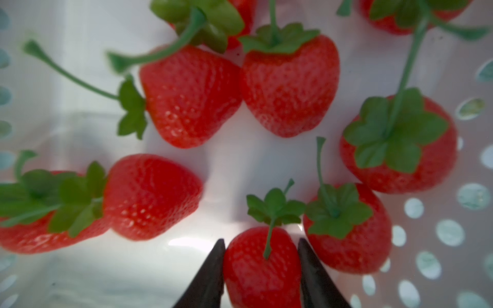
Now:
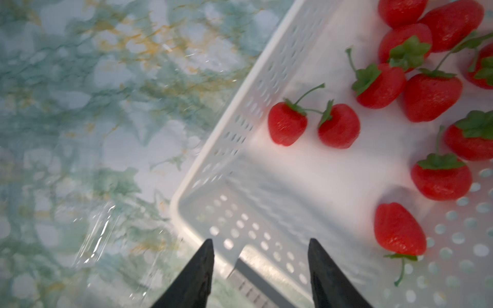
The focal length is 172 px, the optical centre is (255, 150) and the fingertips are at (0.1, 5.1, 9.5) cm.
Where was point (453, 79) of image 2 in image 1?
[314, 45]
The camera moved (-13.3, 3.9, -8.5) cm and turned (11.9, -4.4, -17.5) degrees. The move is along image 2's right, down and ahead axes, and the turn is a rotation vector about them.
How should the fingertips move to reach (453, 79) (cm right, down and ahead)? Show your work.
Match in image 1: (314, 45)
Lens distortion: small
Corrected for the turn = (314, 45) rotated by (-11.9, 4.4, 17.5) degrees = (346, 108)
Disparity in x = 346 - 453 = -107 px
Pixels from centre = 346 - 255 = 91 px
Depth = (focal length * move right - pixels from centre * move ahead) / disparity = (172 * (-13.3) - 91 * (-8.5)) / (-107) = (-2287.6 - (-773.5)) / (-107) = -1514.1 / (-107) = 14.2 cm
Right of the camera: about 16.4 cm
Down from the camera: about -5.5 cm
From the fingertips = (right, down, depth) - fingertips = (16.4, -5.5, 14.2) - (0.1, 5.1, 9.5) = (16.3, -10.6, 4.7) cm
Is that point where the fingertips would close? no
